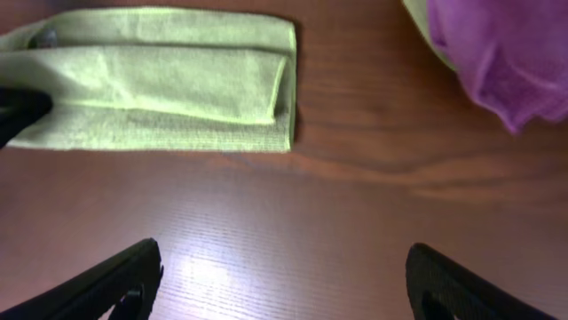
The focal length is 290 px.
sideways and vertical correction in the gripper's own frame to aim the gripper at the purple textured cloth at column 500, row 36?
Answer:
12.6 centimeters right; 6.7 centimeters up
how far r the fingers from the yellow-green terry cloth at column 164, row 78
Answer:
approx 21.0 centimeters
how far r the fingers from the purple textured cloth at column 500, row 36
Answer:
approx 18.0 centimeters
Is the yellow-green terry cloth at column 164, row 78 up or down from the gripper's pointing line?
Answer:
up
